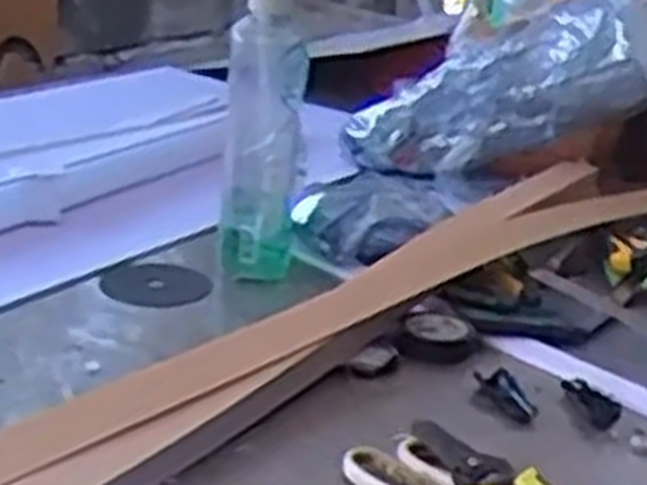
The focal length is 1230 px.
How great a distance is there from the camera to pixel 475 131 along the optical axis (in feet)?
4.382

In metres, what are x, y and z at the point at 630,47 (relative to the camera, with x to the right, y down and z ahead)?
(0.317, -0.201, 1.254)

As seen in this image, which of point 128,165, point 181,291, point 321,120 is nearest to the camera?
point 181,291

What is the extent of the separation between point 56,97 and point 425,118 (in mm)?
494

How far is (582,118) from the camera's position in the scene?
1.347m

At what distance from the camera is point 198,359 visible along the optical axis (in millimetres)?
800

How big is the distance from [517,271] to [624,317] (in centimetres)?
9.9

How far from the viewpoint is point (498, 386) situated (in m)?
0.881

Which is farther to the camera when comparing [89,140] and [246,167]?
[89,140]

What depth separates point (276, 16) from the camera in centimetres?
101.8

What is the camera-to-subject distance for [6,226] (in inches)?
42.27

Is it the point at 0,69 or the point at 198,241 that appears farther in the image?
the point at 0,69

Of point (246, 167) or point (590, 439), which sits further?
point (246, 167)

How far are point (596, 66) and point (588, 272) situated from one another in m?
0.263

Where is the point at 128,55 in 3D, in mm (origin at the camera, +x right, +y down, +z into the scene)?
(-438, -421, 2789)

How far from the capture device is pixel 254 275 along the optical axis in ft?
3.453

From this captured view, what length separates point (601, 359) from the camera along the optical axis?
96.4cm

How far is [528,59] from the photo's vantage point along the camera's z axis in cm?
129.9

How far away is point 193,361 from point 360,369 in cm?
15.1

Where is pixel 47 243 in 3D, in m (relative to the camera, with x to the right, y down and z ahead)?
(-0.244, 0.000, 1.105)

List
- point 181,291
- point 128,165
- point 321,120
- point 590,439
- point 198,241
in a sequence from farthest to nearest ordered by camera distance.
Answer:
point 321,120 → point 128,165 → point 198,241 → point 181,291 → point 590,439

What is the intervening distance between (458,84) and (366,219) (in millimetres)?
314

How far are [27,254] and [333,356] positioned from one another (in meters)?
0.343
